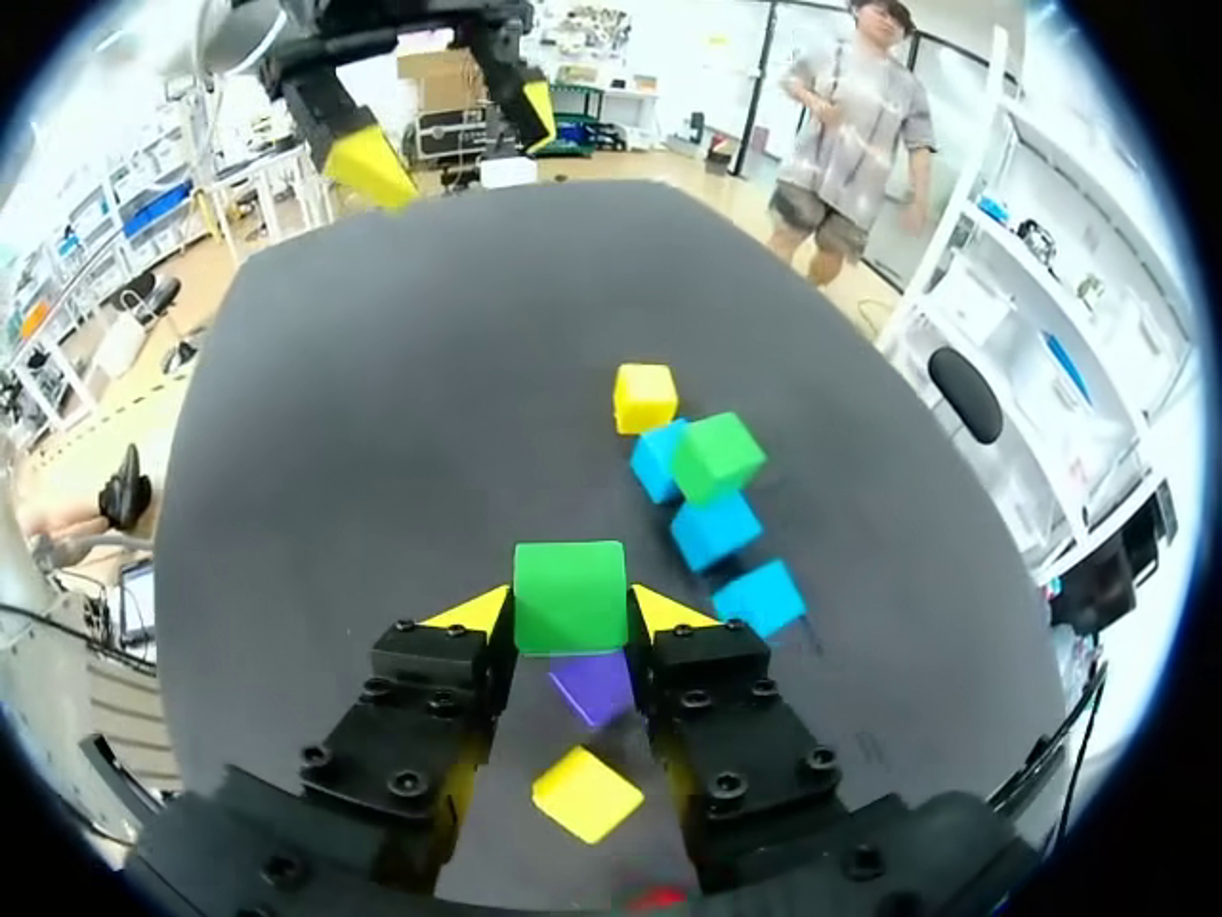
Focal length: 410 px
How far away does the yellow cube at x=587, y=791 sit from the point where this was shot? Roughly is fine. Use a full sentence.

The scene depth at the yellow cube at x=587, y=791 is 0.11 m.

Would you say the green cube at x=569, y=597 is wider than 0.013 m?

Yes

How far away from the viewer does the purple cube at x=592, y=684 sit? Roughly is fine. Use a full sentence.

The purple cube at x=592, y=684 appears at a camera distance of 0.13 m.

